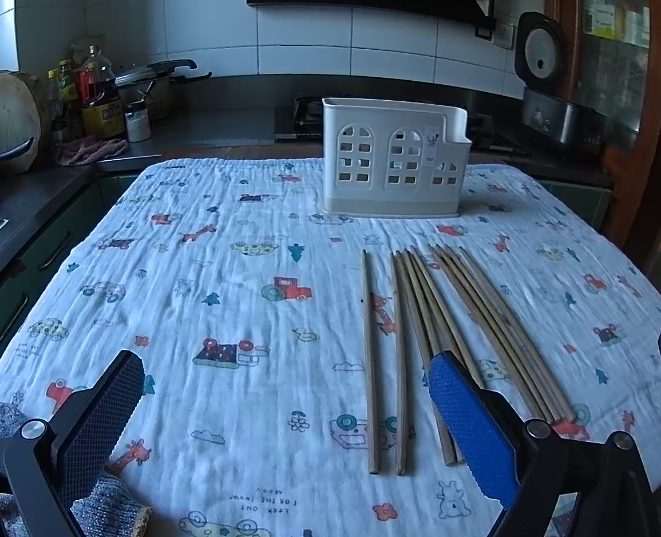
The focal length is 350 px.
The white plastic utensil holder located at x=391, y=158 lies at a distance from the spot at pixel x=461, y=15 of about 40.7 inches.
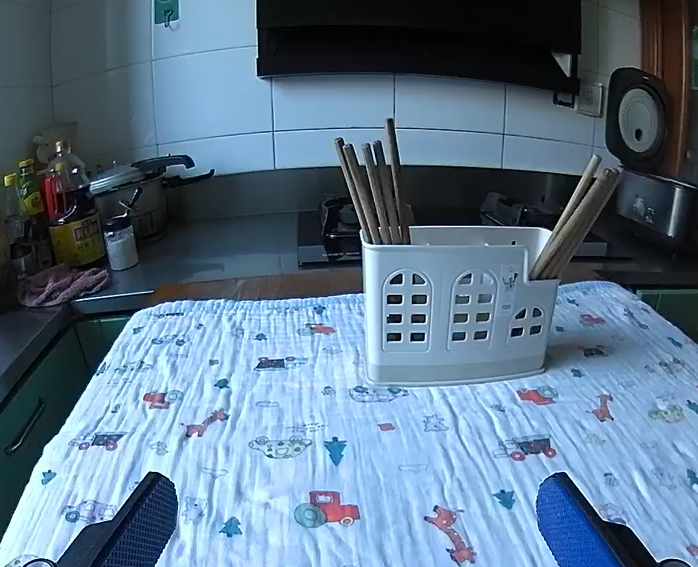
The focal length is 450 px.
The white printed cloth located at x=353, y=462 lies at a distance from the white utensil caddy located at x=457, y=313 of about 6.5 inches.
